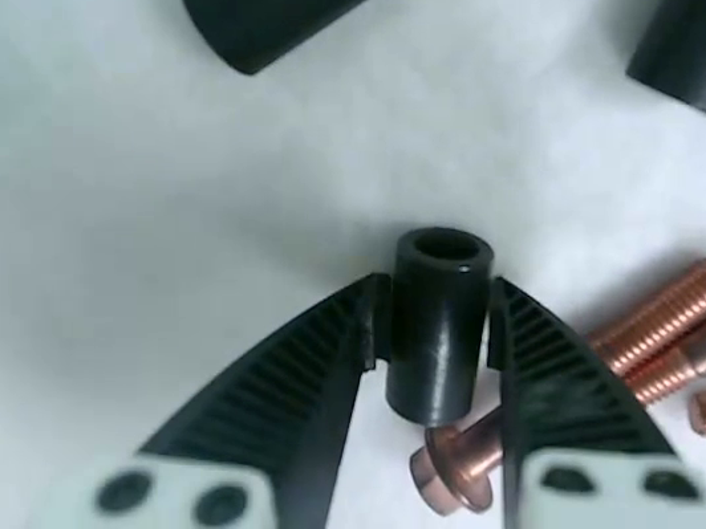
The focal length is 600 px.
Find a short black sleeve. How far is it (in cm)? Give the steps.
Location: (441, 314)
Edges: (422, 424), (449, 228)
Span in pixels = sqrt((449 - 422)**2 + (424 - 228)**2) = 198 px
Physical span ~ 3.7 cm
Distance from the camera = focal length * physical span / span in pixels = 600 * 3.7 / 198 = 11.2 cm
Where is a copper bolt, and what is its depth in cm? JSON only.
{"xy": [454, 472], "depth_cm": 11.7}
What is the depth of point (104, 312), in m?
0.119
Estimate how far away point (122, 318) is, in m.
0.120
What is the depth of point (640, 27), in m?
0.095
